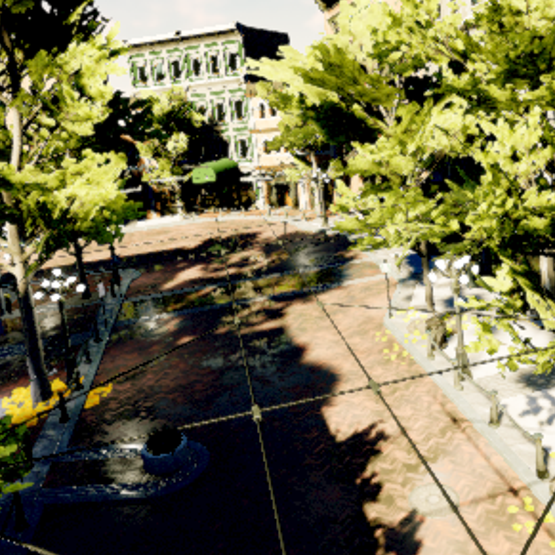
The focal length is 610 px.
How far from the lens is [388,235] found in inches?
765

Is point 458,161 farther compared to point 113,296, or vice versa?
point 113,296

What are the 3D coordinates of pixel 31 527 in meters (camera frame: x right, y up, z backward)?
(-4.98, -4.90, -14.50)

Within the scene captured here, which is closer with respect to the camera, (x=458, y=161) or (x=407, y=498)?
(x=407, y=498)

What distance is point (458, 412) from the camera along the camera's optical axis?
16190 mm

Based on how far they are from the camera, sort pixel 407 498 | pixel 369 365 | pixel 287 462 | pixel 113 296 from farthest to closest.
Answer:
pixel 113 296 → pixel 369 365 → pixel 287 462 → pixel 407 498

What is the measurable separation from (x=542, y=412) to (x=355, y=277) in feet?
44.5

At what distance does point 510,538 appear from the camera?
473 inches

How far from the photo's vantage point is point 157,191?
49517 millimetres

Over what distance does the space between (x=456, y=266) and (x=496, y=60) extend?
745 cm

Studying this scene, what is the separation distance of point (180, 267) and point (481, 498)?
23552mm

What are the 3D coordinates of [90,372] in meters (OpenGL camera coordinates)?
(-6.04, -2.85, -21.80)

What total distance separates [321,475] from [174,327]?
1196 cm

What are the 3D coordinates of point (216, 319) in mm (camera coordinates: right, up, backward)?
(-2340, -1430, -25475)

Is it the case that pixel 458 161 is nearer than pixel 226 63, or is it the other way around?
pixel 458 161

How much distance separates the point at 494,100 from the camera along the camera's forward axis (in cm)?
957

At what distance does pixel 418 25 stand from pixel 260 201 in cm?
3828

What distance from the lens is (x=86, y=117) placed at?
51.4 ft

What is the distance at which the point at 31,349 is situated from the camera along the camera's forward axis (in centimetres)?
1969

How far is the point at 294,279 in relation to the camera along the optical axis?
95.7ft

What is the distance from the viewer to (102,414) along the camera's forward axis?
19.2 m

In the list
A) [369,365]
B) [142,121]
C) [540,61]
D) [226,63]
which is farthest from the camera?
[226,63]

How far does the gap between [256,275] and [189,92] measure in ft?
75.0
